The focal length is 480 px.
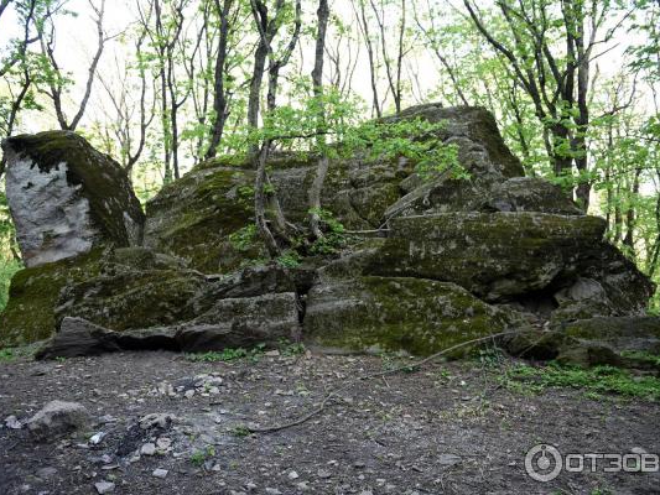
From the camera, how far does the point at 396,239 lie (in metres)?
8.61

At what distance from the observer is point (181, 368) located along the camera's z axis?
701 cm

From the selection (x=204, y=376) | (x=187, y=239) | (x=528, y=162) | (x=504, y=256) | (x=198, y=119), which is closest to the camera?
(x=204, y=376)

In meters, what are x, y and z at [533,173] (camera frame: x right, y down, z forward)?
(6.89, -2.50, 16.31)

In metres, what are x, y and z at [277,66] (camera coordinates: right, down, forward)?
(-1.01, -3.53, 9.43)

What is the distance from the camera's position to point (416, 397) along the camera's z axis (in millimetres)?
5924

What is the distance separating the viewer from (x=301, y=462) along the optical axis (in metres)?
4.49

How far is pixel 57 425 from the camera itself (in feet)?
16.0

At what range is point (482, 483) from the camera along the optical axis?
413cm

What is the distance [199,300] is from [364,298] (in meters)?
2.91

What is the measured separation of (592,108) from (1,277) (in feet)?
77.4

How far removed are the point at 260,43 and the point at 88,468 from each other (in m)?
8.09

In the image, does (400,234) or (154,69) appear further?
(154,69)

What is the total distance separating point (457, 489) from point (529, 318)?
464 centimetres

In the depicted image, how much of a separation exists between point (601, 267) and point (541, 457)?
5.56 m

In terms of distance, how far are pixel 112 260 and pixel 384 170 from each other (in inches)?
269

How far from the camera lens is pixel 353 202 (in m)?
11.8

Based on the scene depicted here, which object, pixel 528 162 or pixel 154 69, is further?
pixel 154 69

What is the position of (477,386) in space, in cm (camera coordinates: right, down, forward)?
(190, 180, 621)

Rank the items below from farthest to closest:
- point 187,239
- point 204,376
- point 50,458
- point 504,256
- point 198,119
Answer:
1. point 198,119
2. point 187,239
3. point 504,256
4. point 204,376
5. point 50,458

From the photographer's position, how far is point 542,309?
8.63 metres

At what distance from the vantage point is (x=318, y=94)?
24.8 ft

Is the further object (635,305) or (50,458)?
(635,305)
